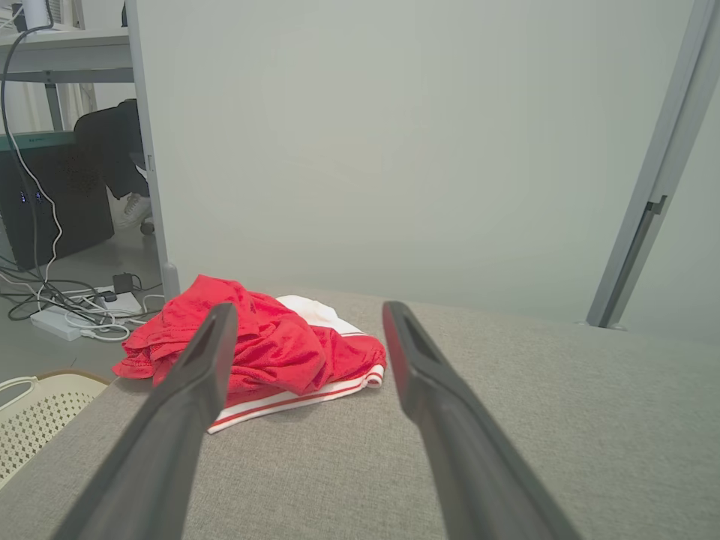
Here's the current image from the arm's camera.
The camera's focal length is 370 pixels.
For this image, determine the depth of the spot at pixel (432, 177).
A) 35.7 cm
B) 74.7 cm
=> B
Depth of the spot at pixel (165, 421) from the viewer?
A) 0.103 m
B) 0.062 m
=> B
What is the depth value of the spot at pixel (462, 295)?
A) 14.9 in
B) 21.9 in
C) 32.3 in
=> C
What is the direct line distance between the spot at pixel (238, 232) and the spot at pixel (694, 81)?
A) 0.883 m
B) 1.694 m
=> A
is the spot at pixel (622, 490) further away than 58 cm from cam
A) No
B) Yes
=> A
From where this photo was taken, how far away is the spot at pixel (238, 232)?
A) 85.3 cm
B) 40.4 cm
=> A
